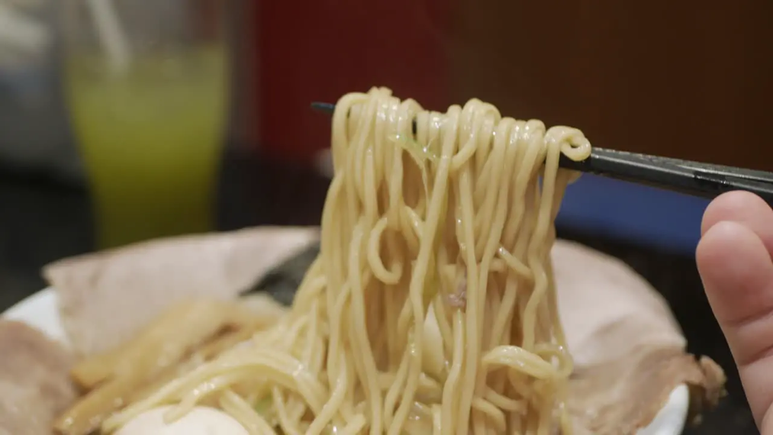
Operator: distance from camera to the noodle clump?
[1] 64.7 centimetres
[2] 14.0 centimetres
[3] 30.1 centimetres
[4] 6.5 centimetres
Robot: 3
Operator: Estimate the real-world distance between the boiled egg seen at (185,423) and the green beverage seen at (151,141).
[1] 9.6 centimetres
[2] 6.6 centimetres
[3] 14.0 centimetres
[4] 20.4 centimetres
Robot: 4
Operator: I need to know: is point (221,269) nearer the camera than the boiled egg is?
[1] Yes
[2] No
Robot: 2
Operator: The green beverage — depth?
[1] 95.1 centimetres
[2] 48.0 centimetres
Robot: 2
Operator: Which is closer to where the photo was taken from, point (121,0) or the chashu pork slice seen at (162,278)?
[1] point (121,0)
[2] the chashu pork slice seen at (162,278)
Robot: 2
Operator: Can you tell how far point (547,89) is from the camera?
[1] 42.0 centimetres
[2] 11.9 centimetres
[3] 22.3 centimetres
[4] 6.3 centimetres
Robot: 1
